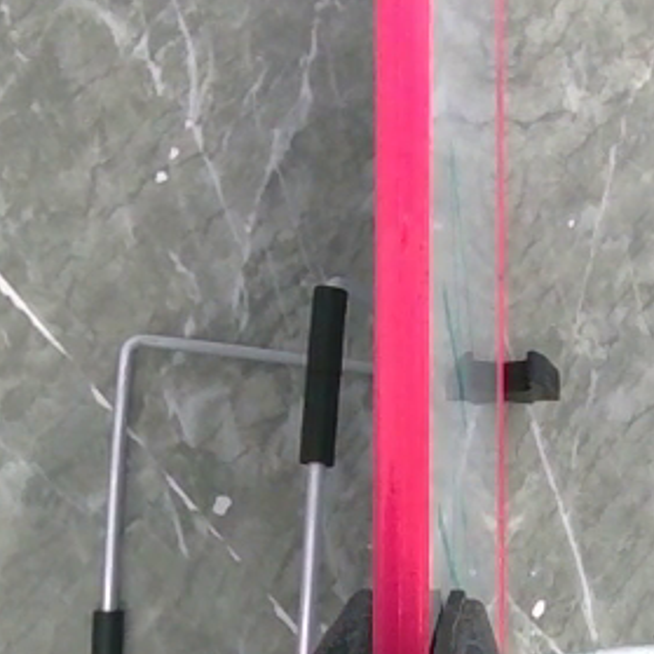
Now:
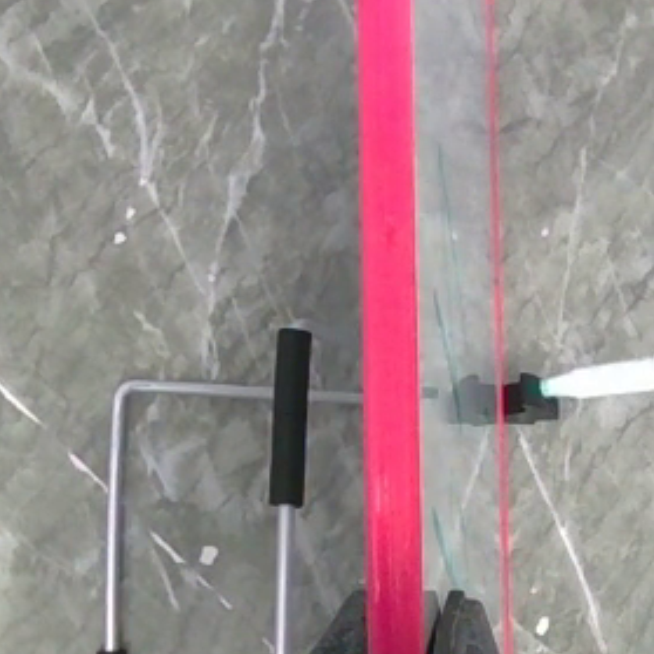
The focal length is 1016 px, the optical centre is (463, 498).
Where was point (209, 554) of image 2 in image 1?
[223, 504]
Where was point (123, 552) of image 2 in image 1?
[129, 503]
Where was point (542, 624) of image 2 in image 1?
[538, 607]
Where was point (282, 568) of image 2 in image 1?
[308, 527]
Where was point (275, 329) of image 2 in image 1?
[308, 286]
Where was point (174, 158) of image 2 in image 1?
[222, 104]
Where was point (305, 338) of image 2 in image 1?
[341, 296]
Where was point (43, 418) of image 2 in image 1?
[69, 349]
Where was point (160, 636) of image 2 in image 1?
[166, 582]
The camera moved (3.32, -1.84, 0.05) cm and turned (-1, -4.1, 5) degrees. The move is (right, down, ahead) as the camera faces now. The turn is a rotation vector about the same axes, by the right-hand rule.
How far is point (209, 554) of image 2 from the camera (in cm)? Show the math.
In image 1: (223, 504)
Lens distortion: small
With the camera's turn undone = (223, 504) rotated by (1, 4.1, -5) degrees = (299, 504)
Disparity in x = 299 - 209 = 90 px
Pixels from centre = 299 - 463 = -164 px
Depth = (focal length * move right - pixels from centre * move ahead) / disparity = (1016 * 3.32 - (-164) * 0.05) / 90 = (3373.12 - (-8.2)) / 90 = 3381.32 / 90 = 37.6 cm
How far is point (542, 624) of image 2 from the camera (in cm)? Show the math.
In image 1: (538, 607)
Lens distortion: small
With the camera's turn undone = (538, 607) rotated by (1, 4.1, -5) degrees = (620, 580)
Disparity in x = 620 - 542 = 78 px
Pixels from centre = 620 - 463 = 157 px
Depth = (focal length * move right - pixels from centre * move ahead) / disparity = (1016 * 3.32 - 157 * 0.05) / 78 = (3373.12 - 7.85) / 78 = 3365.27 / 78 = 43.1 cm
